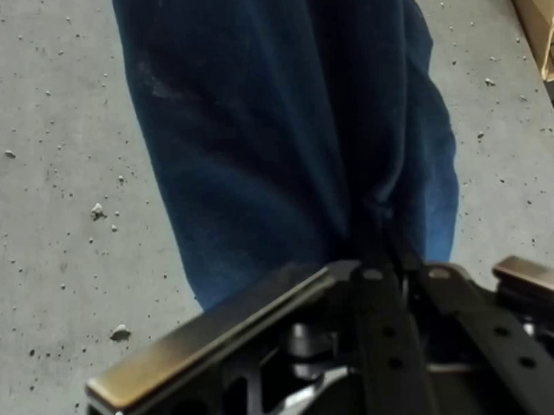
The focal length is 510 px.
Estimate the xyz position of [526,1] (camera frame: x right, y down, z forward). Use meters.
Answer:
(0.282, -0.234, 0.566)

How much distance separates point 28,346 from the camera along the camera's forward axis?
0.393 m

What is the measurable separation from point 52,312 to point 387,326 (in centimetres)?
36.6

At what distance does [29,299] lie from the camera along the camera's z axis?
0.404 meters

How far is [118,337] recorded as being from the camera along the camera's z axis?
1.326ft

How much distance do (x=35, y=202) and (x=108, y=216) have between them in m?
0.059

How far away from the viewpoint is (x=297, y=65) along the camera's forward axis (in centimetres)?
16.0

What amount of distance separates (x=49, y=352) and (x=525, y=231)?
429 millimetres

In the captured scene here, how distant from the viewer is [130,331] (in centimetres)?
40.6

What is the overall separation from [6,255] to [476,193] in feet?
1.378

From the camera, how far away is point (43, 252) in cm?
41.9

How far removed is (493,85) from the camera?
1.789 feet

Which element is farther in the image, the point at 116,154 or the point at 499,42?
the point at 499,42

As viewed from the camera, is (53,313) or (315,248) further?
(53,313)

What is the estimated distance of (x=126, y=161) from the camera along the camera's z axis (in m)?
0.457

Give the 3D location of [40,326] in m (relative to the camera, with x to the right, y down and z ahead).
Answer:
(-0.180, 0.091, 0.398)

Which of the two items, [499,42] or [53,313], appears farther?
[499,42]

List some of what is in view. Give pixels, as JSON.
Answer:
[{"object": "shirt", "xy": [264, 108]}]
